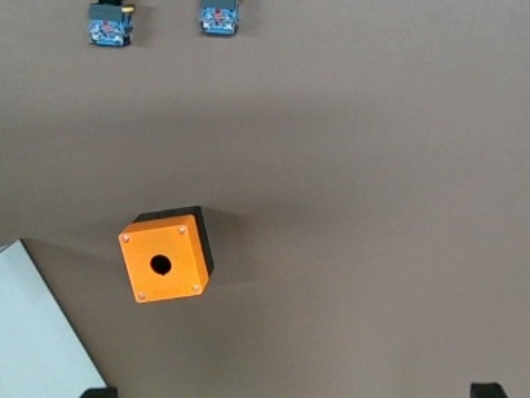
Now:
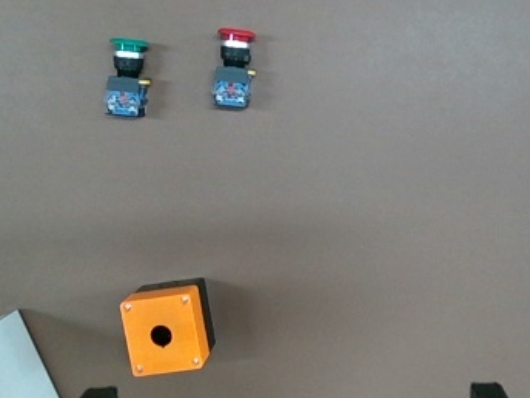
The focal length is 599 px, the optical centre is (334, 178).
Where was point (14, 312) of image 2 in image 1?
[16, 242]
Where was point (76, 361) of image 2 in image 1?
[81, 286]
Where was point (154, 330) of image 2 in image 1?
[154, 260]
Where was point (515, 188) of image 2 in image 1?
[510, 114]
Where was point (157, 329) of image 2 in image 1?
[157, 258]
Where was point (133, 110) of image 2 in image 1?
[118, 39]
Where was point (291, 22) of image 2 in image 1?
out of view
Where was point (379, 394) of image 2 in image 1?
[374, 312]
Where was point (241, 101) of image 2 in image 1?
[229, 28]
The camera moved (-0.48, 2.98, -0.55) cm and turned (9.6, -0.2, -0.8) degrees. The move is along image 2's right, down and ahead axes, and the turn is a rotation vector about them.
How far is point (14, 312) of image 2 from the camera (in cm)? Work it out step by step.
Same point in image 1: (16, 242)
Lens distortion: small
Without the rotation = (16, 242) rotated by (-9.6, 0.2, 0.8) degrees = (7, 341)
Shift in y = 341 − 312 = 29 px
Pixels from centre = 341 − 178 = 163 px
Depth = (focal length × move down − pixels from centre × move ahead) / shift = (599 × 2.98 − 163 × (-0.55)) / 29 = (1785.02 − (-89.65)) / 29 = 1874.67 / 29 = 64.6 cm
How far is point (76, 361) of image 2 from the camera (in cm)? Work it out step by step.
Same point in image 1: (81, 286)
Lens distortion: small
Without the rotation = (81, 286) rotated by (-9.6, 0.2, 0.8) degrees = (70, 390)
Shift in y = 390 − 361 = 29 px
Pixels from centre = 390 − 178 = 212 px
Depth = (focal length × move down − pixels from centre × move ahead) / shift = (599 × 2.98 − 212 × (-0.55)) / 29 = (1785.02 − (-116.6)) / 29 = 1901.62 / 29 = 65.6 cm
